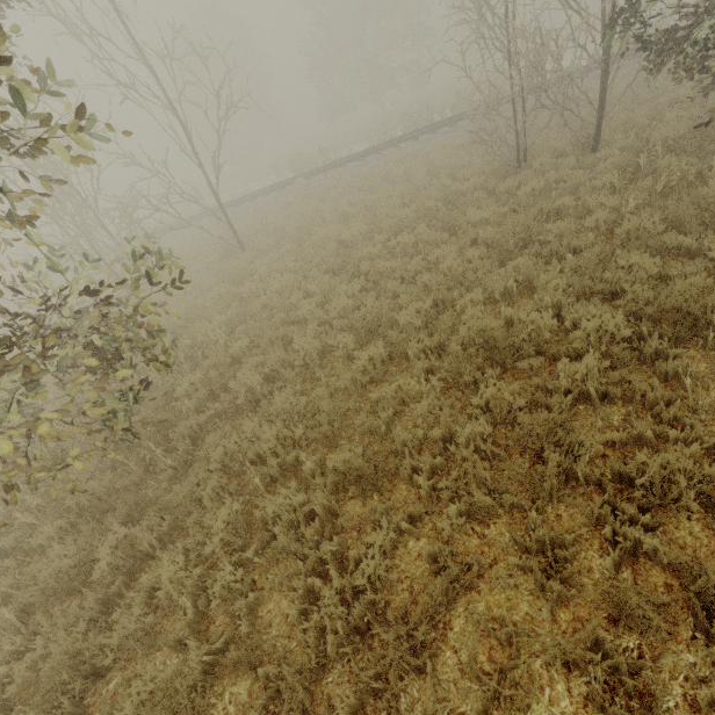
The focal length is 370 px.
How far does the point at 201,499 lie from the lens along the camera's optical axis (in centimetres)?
540

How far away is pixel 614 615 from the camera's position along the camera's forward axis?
2887mm

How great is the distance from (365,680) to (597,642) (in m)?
1.76

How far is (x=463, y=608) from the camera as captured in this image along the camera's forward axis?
10.9ft

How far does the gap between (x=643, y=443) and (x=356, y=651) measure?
348 cm

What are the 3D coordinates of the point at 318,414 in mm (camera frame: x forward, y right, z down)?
(5598, -585, 861)

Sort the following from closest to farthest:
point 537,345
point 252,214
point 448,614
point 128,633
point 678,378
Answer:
point 448,614 < point 128,633 < point 678,378 < point 537,345 < point 252,214

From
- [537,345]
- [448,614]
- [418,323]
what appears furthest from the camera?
[418,323]

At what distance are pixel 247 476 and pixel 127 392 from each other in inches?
78.7

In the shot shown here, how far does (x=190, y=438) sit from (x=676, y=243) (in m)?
8.48

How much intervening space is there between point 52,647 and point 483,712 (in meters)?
4.09

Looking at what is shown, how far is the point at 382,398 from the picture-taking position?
5504mm

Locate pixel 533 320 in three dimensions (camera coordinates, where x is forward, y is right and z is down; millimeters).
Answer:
(5572, 2648, -553)

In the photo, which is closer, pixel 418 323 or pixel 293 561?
pixel 293 561

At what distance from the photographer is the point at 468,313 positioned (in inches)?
233

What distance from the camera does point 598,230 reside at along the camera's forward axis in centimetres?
722

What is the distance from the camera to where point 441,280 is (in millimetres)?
7576

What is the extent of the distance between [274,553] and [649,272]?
21.0 ft

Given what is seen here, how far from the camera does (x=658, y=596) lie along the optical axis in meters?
2.93

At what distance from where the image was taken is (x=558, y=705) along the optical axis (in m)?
2.67

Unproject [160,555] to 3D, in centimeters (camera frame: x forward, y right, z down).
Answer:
(448, -235, 237)

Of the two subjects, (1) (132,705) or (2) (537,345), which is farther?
(2) (537,345)

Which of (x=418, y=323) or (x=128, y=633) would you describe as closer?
(x=128, y=633)
